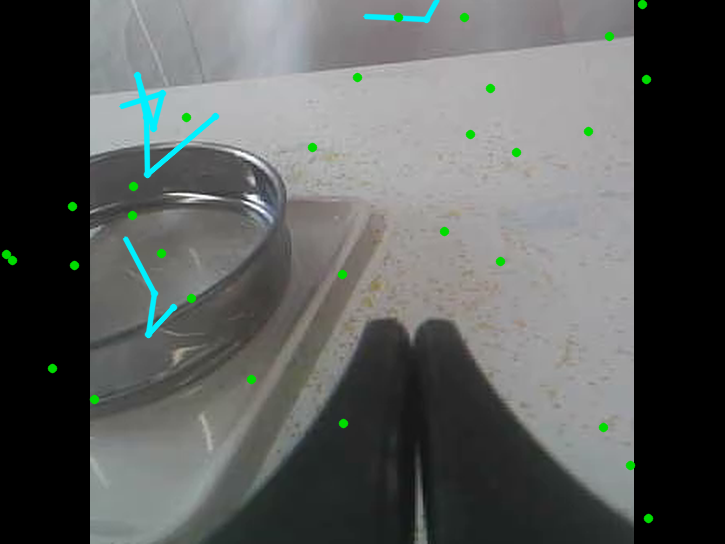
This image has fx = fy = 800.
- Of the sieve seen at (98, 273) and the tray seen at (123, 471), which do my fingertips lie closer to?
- The tray.
